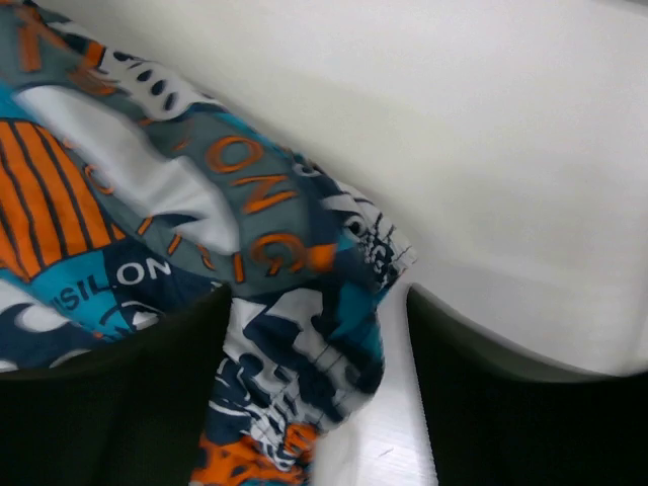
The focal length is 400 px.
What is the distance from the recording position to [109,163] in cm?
18.4

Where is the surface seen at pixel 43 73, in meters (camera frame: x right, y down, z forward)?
(-0.132, -0.079, 0.182)

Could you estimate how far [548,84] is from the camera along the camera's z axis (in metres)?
0.263

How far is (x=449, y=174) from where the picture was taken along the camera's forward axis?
26.4cm

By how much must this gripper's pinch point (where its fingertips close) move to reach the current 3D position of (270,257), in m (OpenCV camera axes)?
(-0.020, -0.013, 0.032)

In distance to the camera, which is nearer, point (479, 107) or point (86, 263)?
point (86, 263)

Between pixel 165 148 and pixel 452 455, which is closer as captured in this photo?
pixel 452 455

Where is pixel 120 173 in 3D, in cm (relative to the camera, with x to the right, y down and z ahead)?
(-9.7, -3.3, 18.5)

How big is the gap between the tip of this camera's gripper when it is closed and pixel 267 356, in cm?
4.6

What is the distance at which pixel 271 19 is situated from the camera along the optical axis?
10.37 inches

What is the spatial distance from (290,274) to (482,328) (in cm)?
14.9

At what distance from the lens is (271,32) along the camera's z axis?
0.865 feet

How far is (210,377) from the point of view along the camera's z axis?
0.398 feet

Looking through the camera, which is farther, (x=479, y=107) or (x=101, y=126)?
(x=479, y=107)

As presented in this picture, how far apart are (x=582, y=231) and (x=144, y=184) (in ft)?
0.887

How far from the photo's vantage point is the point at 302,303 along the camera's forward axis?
0.582 feet

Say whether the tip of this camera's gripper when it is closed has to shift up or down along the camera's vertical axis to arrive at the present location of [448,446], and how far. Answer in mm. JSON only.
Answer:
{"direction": "down", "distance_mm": 26}

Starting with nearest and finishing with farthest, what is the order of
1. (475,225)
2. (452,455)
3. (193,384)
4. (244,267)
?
(452,455)
(193,384)
(244,267)
(475,225)

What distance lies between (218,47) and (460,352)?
25.9 centimetres

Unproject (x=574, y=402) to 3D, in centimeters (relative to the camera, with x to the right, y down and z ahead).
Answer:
(2.8, 1.8, 4.4)

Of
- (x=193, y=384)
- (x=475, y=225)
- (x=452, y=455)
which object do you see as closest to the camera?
(x=452, y=455)

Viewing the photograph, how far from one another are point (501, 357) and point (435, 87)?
228mm

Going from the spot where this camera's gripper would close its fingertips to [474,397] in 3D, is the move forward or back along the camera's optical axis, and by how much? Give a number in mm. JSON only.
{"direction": "back", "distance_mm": 78}

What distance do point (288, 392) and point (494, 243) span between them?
0.169m

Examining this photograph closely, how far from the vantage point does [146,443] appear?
0.079 meters

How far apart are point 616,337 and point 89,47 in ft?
1.186

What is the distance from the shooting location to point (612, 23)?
0.263 m
